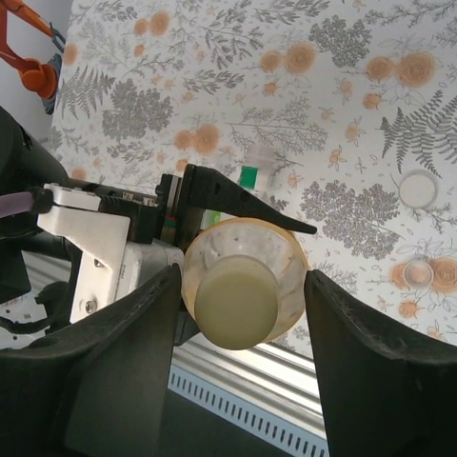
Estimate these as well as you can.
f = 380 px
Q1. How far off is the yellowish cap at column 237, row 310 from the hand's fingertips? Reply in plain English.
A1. 2.3 centimeters in a straight line.

